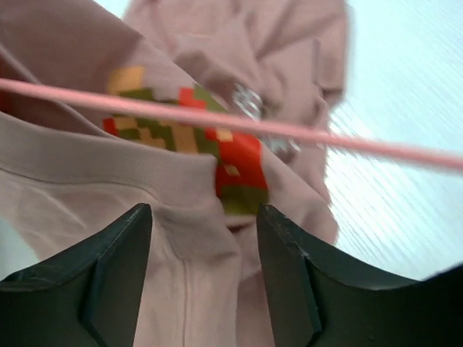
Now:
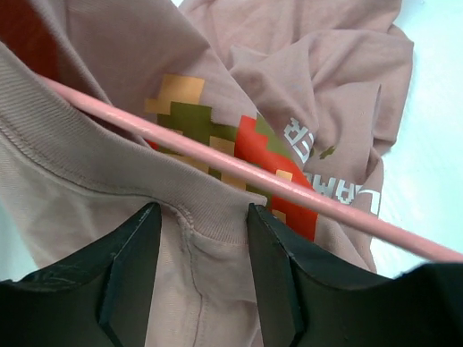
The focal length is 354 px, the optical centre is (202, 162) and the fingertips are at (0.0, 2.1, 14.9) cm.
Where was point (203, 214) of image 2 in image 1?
[165, 186]
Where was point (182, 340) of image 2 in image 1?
[174, 300]
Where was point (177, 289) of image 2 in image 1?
[161, 260]
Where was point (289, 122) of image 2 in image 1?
[235, 88]
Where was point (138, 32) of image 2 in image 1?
[68, 33]
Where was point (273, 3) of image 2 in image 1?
out of view
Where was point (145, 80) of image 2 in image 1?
[90, 77]
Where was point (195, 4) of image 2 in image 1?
[139, 6]
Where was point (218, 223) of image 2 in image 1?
[181, 191]
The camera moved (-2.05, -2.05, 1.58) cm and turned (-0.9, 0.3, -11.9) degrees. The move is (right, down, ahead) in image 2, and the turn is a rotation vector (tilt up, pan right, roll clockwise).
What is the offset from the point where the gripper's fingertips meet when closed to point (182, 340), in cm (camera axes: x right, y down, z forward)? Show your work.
In image 1: (174, 300)
Lens distortion: small
With the camera's turn undone = (174, 300) rotated by (0.9, -0.3, 11.9) degrees = (145, 285)
Shift in y = 285 - 340 = -55 px
Pixels from centre = 285 - 162 = 123 px
Depth = (focal length * move down - pixels from centre * move ahead) / shift = (354 * (-2.05) - 123 * 1.58) / (-55) = (-725.7 - 194.34) / (-55) = -920.04 / (-55) = 16.7 cm
Right of the camera = (x - centre x) * depth / focal length = (182 - 202) * 16.7 / 354 = -0.9 cm
Down from the camera = (y - centre y) * depth / focal length = (340 - 162) * 16.7 / 354 = 8.4 cm
Offset = (right, down, depth) - fingertips = (-0.9, 8.4, 16.7) - (0.0, 2.1, 14.9) = (-0.9, 6.3, 1.8) cm
Between the fingers? no
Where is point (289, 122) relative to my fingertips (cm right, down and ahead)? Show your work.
In image 1: (235, 88)
Lens distortion: small
With the camera's turn undone = (235, 88) rotated by (0.9, -0.3, 11.9) degrees = (248, 91)
Shift in x = 248 - 289 = -41 px
Pixels from centre = 248 - 202 = 46 px
Depth = (focal length * move right - pixels from centre * move ahead) / shift = (354 * (-2.05) - 46 * 1.58) / (-41) = (-725.7 - 72.68) / (-41) = -798.38 / (-41) = 19.5 cm
Right of the camera = (x - centre x) * depth / focal length = (289 - 202) * 19.5 / 354 = 4.8 cm
Down from the camera = (y - centre y) * depth / focal length = (122 - 162) * 19.5 / 354 = -2.2 cm
Offset = (right, down, depth) - fingertips = (4.8, -2.2, 19.5) - (0.0, 2.1, 14.9) = (4.8, -4.3, 4.6) cm
Between the fingers? no
